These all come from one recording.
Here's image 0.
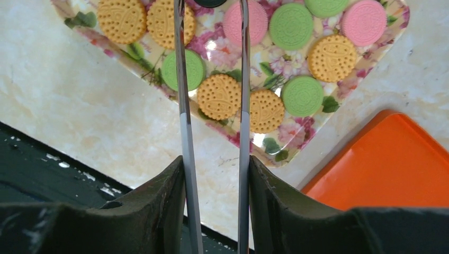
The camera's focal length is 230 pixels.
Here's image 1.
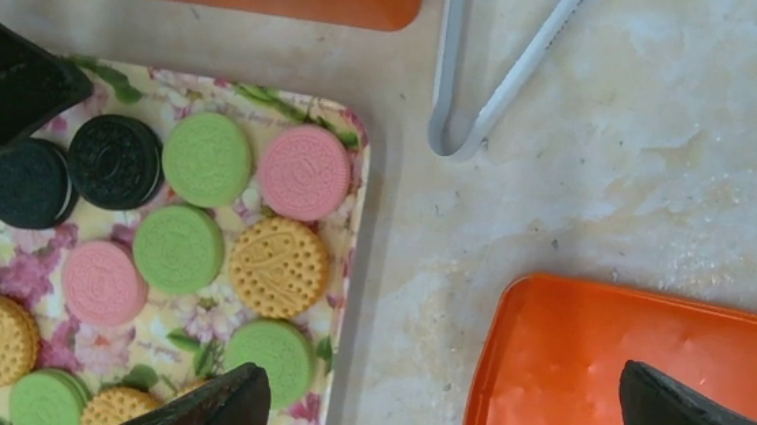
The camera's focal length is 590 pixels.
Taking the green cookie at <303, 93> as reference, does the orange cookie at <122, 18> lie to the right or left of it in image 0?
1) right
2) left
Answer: 2)
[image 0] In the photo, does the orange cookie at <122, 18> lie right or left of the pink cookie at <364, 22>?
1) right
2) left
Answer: 2)
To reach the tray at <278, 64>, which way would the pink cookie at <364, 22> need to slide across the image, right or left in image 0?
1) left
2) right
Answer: 1)
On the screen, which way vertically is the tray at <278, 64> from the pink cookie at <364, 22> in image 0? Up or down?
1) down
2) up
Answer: 1)
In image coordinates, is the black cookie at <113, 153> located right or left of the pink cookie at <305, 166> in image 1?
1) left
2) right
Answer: 1)
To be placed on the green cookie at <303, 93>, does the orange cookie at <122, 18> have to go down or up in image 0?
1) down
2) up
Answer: 1)
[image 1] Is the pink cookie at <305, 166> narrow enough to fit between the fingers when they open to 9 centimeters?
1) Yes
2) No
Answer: 1)
